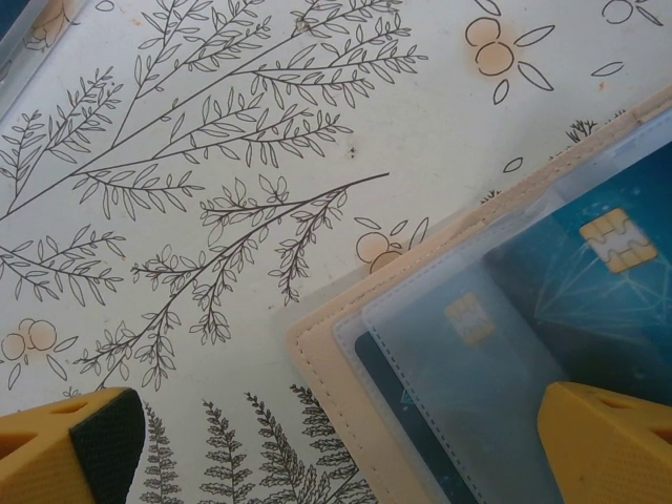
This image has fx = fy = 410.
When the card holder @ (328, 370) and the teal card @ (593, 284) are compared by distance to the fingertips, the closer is the card holder.
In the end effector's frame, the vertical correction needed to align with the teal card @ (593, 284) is 0.026 m up.
